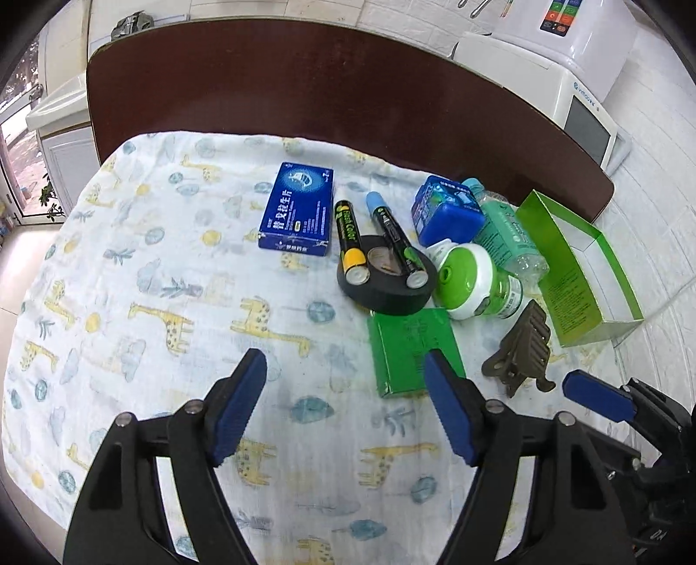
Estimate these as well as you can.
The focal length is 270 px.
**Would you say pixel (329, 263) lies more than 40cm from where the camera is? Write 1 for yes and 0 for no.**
0

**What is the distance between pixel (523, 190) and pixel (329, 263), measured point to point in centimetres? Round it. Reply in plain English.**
A straight line from pixel (523, 190) to pixel (329, 263) would be 32cm long.

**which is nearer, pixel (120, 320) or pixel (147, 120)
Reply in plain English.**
Depth-wise, of pixel (120, 320) and pixel (147, 120), the nearer is pixel (120, 320).

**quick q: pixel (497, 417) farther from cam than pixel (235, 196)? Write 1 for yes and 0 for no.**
0

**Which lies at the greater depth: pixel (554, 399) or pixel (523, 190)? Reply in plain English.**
From the camera's viewpoint, the farther of pixel (554, 399) and pixel (523, 190) is pixel (523, 190).

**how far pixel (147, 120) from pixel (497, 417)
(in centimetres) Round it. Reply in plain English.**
The direct distance between pixel (147, 120) and pixel (497, 417) works out to 39cm.

